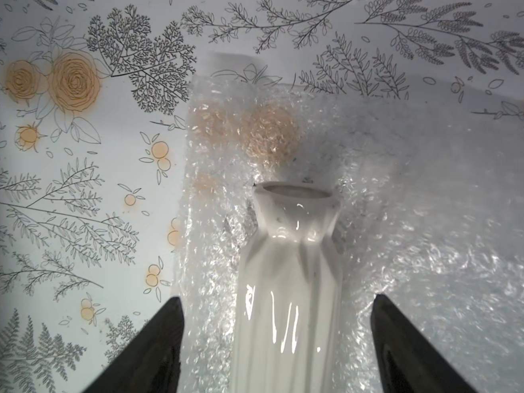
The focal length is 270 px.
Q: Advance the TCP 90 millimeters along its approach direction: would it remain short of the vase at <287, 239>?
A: No.
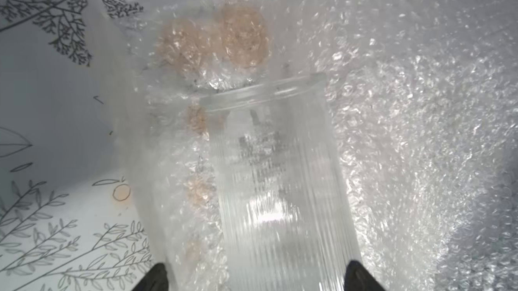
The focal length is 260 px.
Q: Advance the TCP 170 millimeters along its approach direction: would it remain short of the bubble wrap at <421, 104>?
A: No.
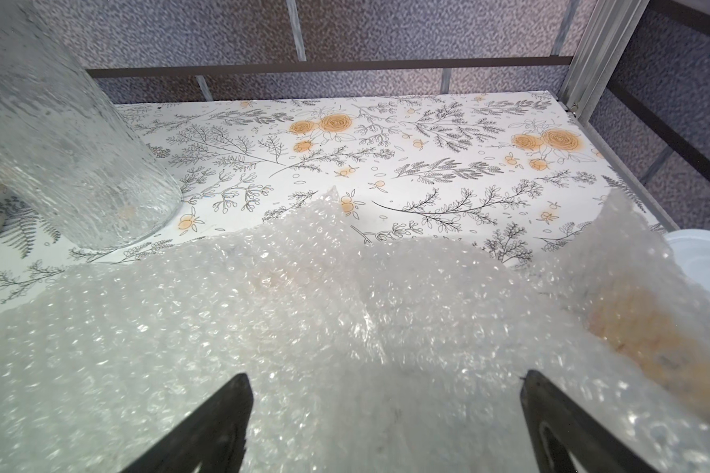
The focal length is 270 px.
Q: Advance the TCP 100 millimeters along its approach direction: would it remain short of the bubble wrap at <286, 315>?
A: No.
